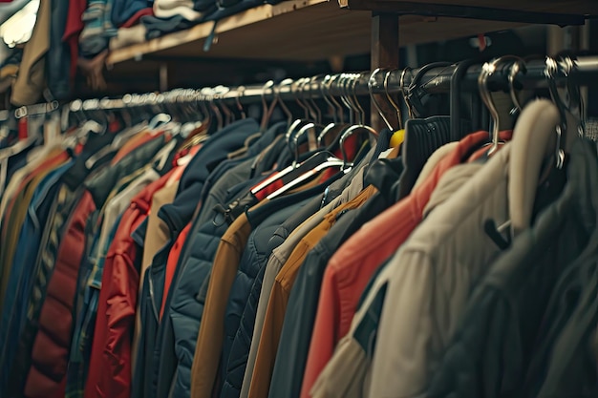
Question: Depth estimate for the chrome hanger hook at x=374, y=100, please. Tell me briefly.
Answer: 2.09 m from the camera.

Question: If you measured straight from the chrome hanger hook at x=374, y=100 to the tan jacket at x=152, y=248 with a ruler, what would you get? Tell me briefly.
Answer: About 0.62 m apart.

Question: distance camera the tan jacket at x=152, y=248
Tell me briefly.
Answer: Roughly 2.38 m from the viewpoint.

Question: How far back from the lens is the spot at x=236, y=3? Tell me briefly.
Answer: 2.41 m, roughly.

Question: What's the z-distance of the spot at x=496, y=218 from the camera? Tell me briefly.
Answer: Approximately 1.57 m.

